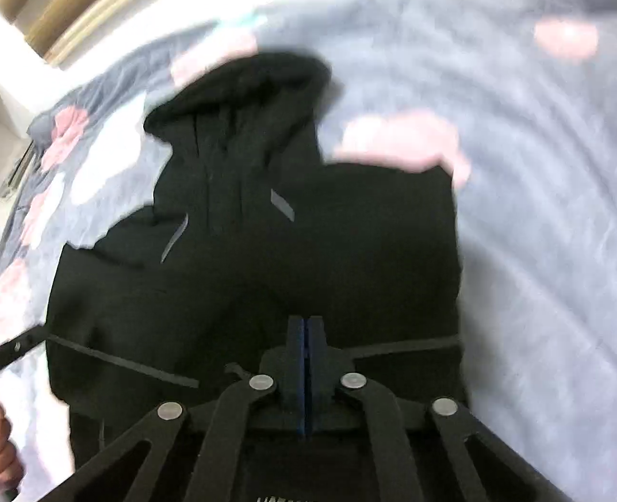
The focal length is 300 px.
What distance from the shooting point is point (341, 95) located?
35.5 centimetres

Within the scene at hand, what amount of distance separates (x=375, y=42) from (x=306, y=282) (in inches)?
15.51

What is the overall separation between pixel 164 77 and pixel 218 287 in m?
0.539

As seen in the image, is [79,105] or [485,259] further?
[79,105]

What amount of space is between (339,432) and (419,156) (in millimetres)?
285

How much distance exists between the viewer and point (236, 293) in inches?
9.88

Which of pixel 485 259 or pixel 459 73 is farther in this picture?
pixel 459 73

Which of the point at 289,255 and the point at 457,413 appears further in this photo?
the point at 289,255

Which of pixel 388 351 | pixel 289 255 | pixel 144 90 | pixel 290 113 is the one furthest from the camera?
pixel 144 90

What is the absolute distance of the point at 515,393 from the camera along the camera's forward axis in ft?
0.576

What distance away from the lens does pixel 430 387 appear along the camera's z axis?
0.175m

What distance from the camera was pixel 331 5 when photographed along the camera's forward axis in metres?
0.405

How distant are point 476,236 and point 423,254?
72 millimetres

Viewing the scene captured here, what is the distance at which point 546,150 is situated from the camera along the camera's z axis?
0.234m

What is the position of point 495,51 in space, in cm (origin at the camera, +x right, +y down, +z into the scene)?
(27.8, -29.1, 29.4)

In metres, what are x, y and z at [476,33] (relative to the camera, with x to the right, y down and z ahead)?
(0.272, -0.344, 0.316)

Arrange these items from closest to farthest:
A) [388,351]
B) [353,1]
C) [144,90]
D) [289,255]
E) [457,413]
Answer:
[457,413], [388,351], [289,255], [353,1], [144,90]

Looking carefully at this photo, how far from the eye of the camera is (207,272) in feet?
0.901

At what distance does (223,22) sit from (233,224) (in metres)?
0.548

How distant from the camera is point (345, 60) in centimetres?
37.9

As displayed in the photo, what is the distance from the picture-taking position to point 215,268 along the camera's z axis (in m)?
0.276

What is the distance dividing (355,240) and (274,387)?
17.7cm

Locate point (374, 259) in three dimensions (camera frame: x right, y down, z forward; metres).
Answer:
(0.052, 0.007, 0.229)
